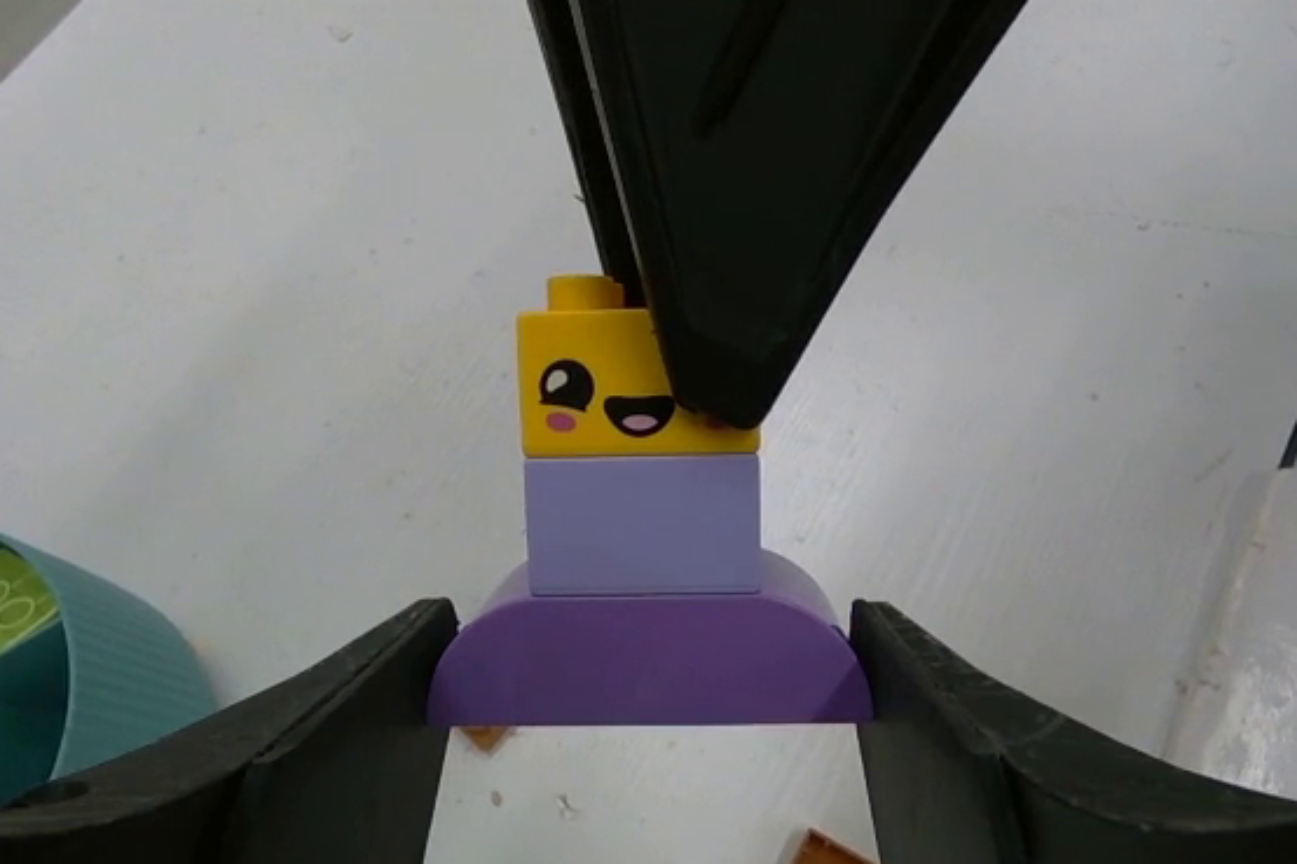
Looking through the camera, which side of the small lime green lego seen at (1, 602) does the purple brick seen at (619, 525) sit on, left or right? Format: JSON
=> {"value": "right"}
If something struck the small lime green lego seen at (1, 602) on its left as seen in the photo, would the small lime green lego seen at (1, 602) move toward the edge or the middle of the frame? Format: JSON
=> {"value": "the middle"}
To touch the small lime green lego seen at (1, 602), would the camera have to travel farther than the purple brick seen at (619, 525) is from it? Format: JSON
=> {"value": "yes"}
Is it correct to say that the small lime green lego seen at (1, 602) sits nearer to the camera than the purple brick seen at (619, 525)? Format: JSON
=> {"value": "no"}
